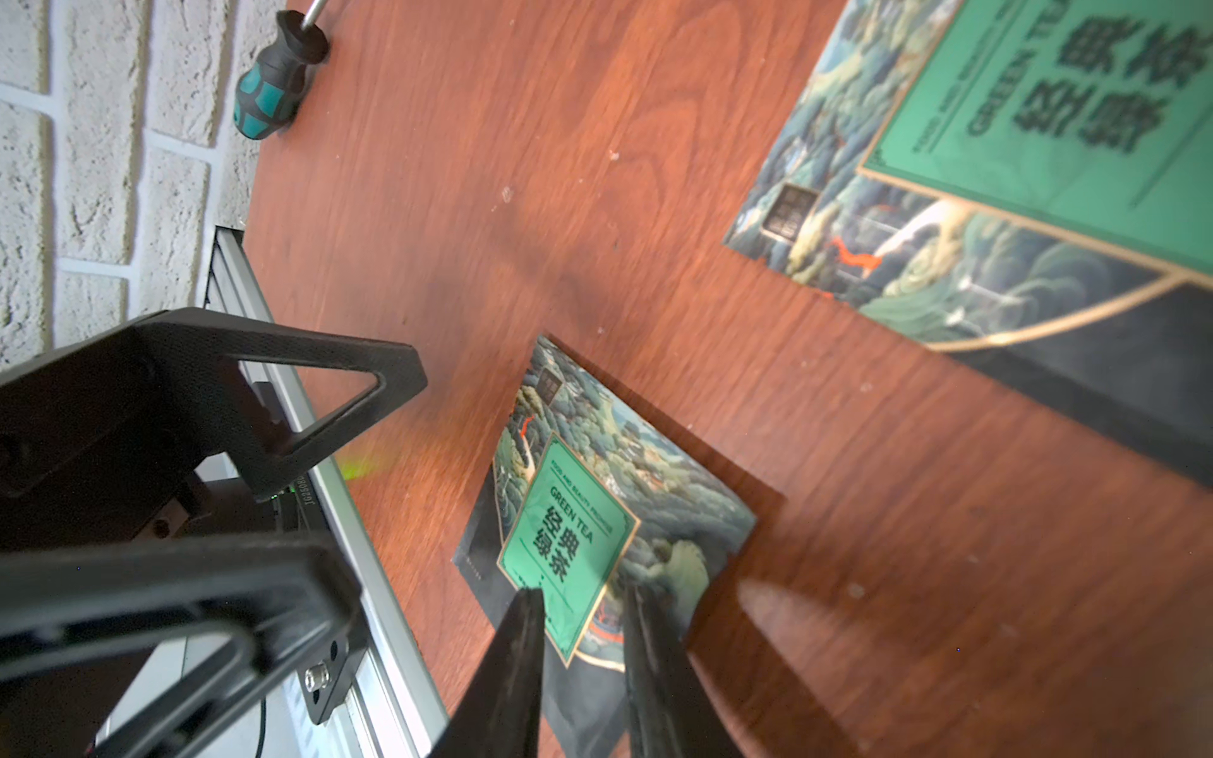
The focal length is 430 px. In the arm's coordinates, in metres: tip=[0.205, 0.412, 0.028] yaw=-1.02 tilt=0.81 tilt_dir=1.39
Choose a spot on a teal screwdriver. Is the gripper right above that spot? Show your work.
Teal screwdriver: pixel (271, 85)
Going straight down, the gripper lands at: (588, 614)
Offset right in the image: about -0.247 m
Offset up in the image: about 0.220 m
Image right, in the arm's axes = (cos(yaw), sin(yaw)) = (cos(-1.02), sin(-1.02)) = (0.523, -0.852)
Image up, in the arm's axes = (-sin(yaw), cos(yaw)) = (0.852, 0.523)
Move = offset right * image right + offset up * image up = -0.247 * (0.523, -0.852) + 0.220 * (0.852, 0.523) = (0.058, 0.326) m
Goal = tip + move = (0.205, 0.412) + (0.058, 0.326) = (0.263, 0.738) m
Distance to move = sqrt(0.058^2 + 0.326^2) = 0.331 m
Lined up (within 0.02 m)? 0.331 >= 0.02, so no
